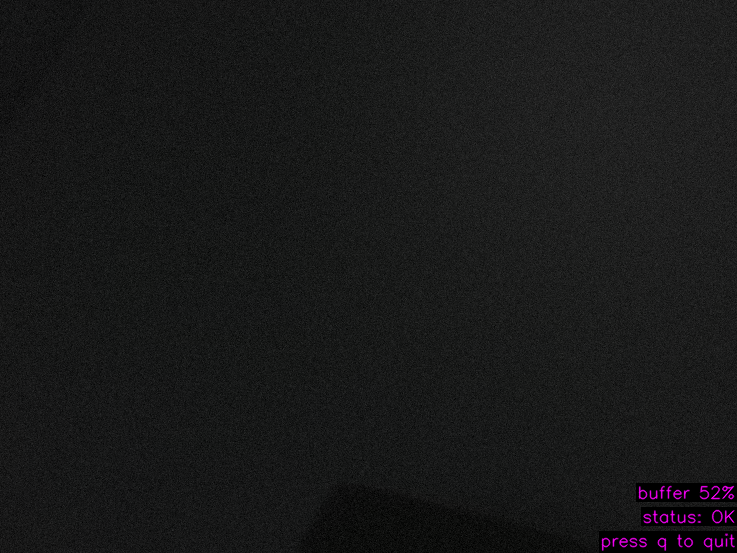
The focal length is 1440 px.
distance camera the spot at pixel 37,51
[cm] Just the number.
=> 102.6
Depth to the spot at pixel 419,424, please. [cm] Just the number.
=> 44.8
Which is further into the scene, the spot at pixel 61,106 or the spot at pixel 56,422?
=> spot at pixel 61,106
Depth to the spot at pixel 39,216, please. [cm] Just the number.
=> 83.0
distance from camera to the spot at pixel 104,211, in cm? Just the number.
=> 76.4
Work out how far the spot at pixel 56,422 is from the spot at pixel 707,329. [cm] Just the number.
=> 33.7
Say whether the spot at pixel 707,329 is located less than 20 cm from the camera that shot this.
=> No.
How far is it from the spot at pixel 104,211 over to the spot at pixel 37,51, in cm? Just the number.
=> 30.6
